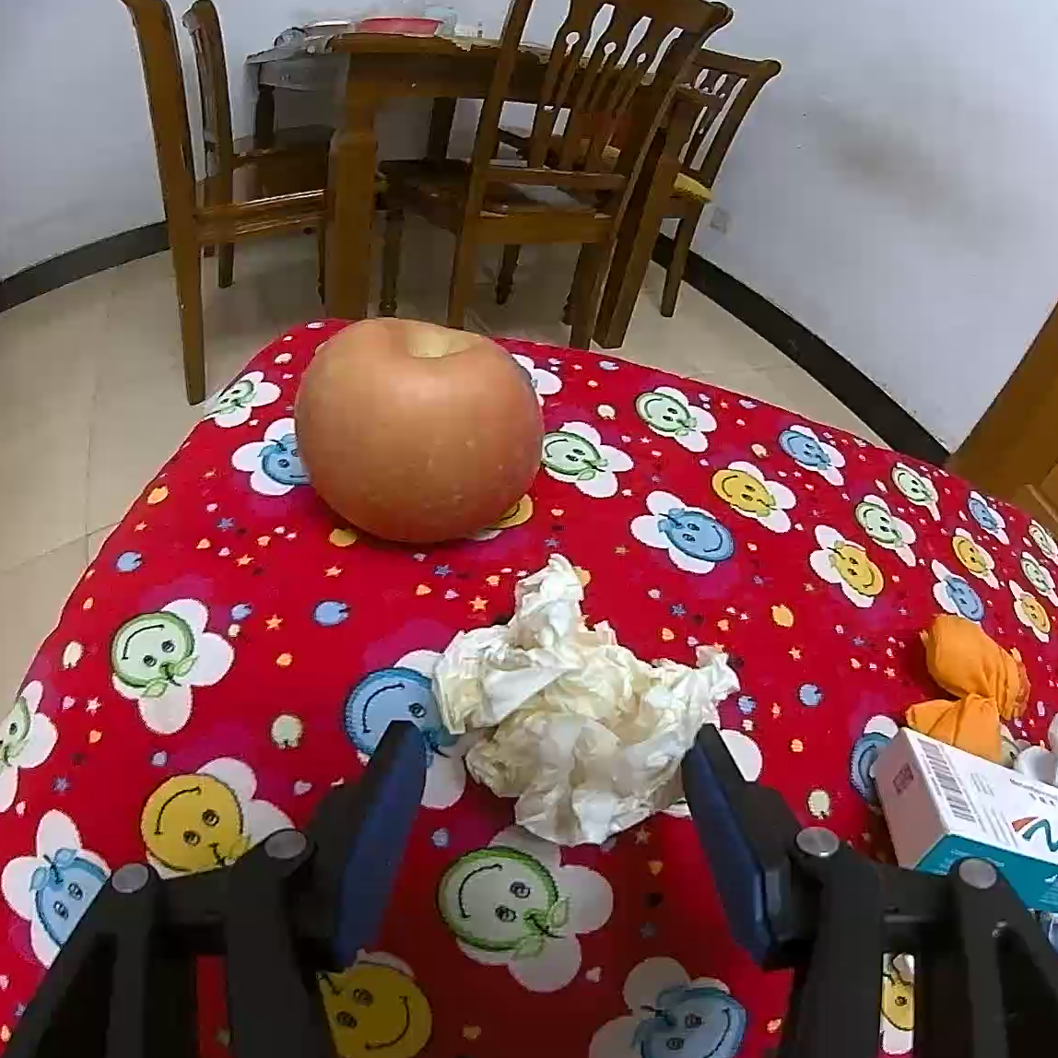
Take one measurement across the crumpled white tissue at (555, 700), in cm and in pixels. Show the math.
Real span: about 5.6 cm
Endpoints: (454, 640), (679, 774)
Span in pixels = sqrt((679 - 454)^2 + (774 - 640)^2) = 262 px
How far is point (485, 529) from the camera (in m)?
0.182
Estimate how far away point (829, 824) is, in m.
0.140
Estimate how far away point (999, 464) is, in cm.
134.6
